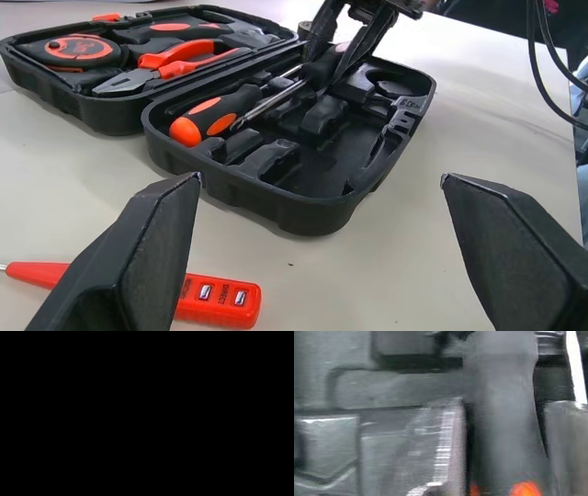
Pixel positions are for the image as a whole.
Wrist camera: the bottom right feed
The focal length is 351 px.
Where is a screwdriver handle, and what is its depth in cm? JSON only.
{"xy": [505, 428], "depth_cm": 9.1}
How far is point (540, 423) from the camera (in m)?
0.102
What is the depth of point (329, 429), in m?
0.112
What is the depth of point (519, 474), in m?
0.083
